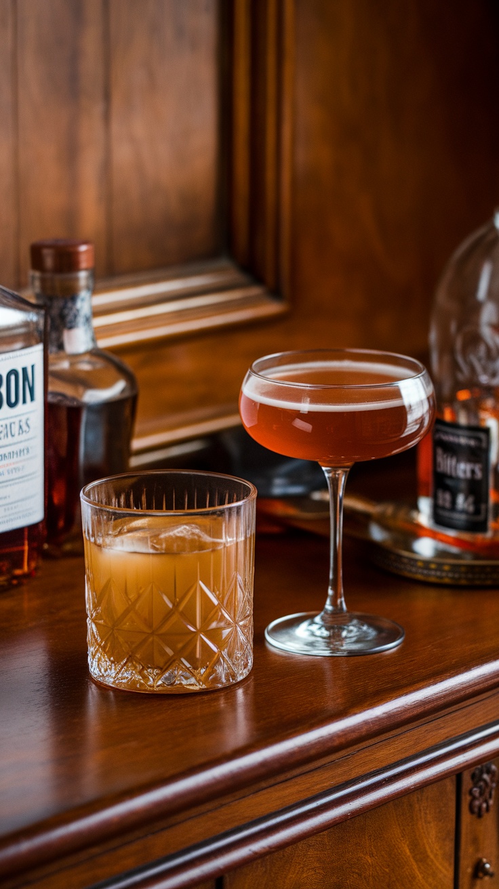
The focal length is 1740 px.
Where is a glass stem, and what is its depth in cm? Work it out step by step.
Pixel: (335, 546)
Edges: (333, 623), (337, 469)
Span in pixels = sqrt((337 - 333)**2 + (623 - 469)**2) = 154 px
True span ~ 8.4 cm
Distance = focal length * true span / span in pixels = 1740 * 8.4 / 154 = 94.9 cm
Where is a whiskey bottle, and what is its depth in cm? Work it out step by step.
Pixel: (78, 389)
Edges: (70, 239), (81, 546)
Span in pixels = sqrt((81 - 70)**2 + (546 - 239)**2) = 307 px
True span ~ 18.6 cm
Distance = focal length * true span / span in pixels = 1740 * 18.6 / 307 = 105.4 cm
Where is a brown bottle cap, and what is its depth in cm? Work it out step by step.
Pixel: (62, 255)
Edges: (31, 256), (93, 254)
Span in pixels = sqrt((93 - 31)**2 + (256 - 254)**2) = 62 px
True span ~ 3.7 cm
Distance = focal length * true span / span in pixels = 1740 * 3.7 / 62 = 103.8 cm
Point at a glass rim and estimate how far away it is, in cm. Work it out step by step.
Pixel: (339, 352)
Edges: (250, 368), (426, 368)
Span in pixels = 426 - 250 = 176 px
True span ~ 9.9 cm
Distance = focal length * true span / span in pixels = 1740 * 9.9 / 176 = 97.9 cm
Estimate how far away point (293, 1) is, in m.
1.244
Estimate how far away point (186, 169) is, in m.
1.224
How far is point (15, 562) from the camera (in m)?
1.007
